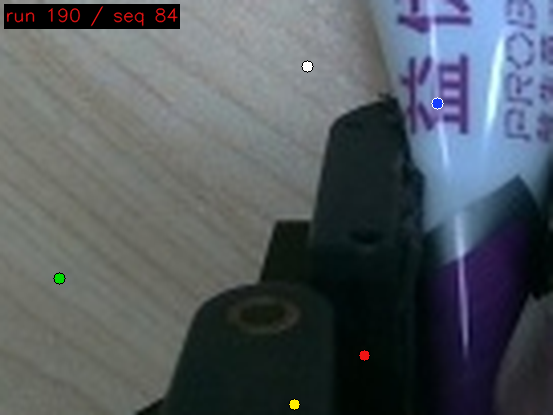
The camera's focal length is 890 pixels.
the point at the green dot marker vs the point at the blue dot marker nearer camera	point at the blue dot marker
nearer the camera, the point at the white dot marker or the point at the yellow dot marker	point at the yellow dot marker
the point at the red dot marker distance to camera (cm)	7
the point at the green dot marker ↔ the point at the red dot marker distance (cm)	6
